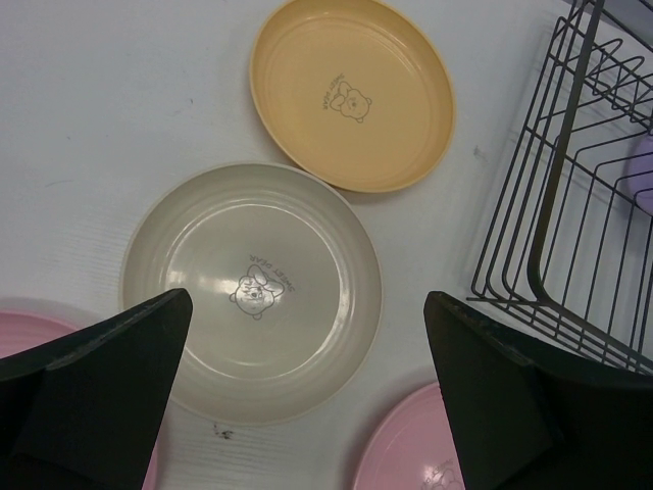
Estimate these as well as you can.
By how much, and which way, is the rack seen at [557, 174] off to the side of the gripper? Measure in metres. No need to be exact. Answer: 0.19 metres right
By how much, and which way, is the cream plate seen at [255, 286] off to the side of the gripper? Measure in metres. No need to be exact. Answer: 0.05 metres left
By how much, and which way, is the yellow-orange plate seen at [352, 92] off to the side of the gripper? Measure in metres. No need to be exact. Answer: 0.03 metres right
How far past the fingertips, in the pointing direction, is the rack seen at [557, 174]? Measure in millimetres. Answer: 158 millimetres
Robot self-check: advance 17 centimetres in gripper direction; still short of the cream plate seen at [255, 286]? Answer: no
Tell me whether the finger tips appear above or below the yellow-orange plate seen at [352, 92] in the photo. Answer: below
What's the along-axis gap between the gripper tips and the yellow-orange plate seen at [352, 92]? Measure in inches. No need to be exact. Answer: 11 inches
